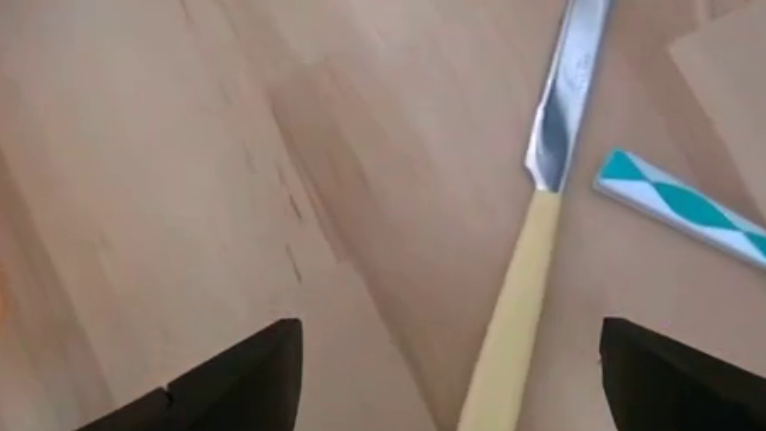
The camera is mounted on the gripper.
- Relative to the photo, should the pale-yellow-handled knife at <495, 391> be pushed down or up so it arrives at the teal-and-white handle at <630, 179>?
- Up
- Taking the teal-and-white handle at <630, 179> as the fixed target, in which direction, right or left, must the pale-yellow-handled knife at <495, 391> travel within the frame?
- Right
